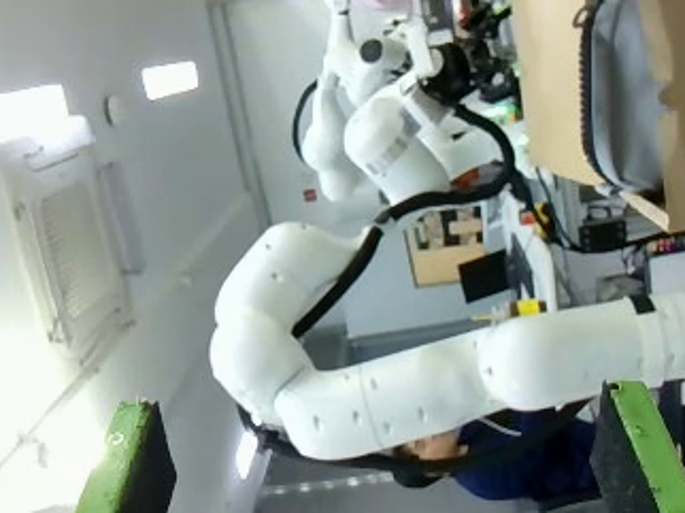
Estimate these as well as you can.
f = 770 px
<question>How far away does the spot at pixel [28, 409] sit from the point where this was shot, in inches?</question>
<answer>99.3 inches</answer>
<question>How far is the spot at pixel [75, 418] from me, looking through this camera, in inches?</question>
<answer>109.3 inches</answer>
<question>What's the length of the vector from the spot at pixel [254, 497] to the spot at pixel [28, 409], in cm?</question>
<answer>232.1 centimeters</answer>
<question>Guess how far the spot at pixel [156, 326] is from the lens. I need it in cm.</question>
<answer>369.9 centimeters</answer>
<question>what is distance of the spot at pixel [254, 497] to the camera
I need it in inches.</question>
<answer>180.2 inches</answer>
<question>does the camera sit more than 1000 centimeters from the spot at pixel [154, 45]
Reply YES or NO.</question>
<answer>NO</answer>
